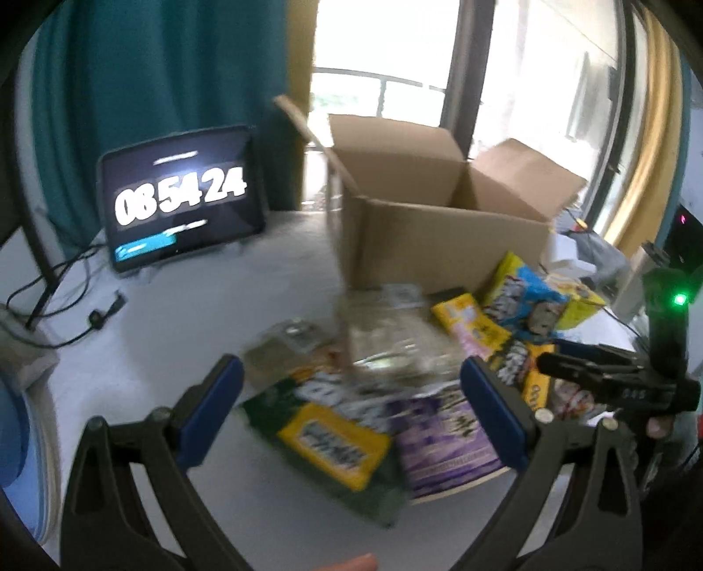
Which of point (x=437, y=455) and the full tablet clock at (x=180, y=198) is at the greater distance from the camera? Tell me briefly. The full tablet clock at (x=180, y=198) is the farther one.
Find the distance between point (x=379, y=90) and the camera. (Unit: mm) Tell me briefly. Approximately 1558 mm.
Please report the distance between the lens and point (x=194, y=421). (Unit: mm) Tell me briefly. Estimated at 66 mm.
how far away is the full tablet clock at (x=180, y=198) from point (x=478, y=95)
(Unit: mm) Tell me briefly. Approximately 604 mm.
Between the green-and-yellow bag at (x=334, y=439) and point (x=211, y=160), which is further from where the shot was taken? Tell me briefly. I'd go with point (x=211, y=160).
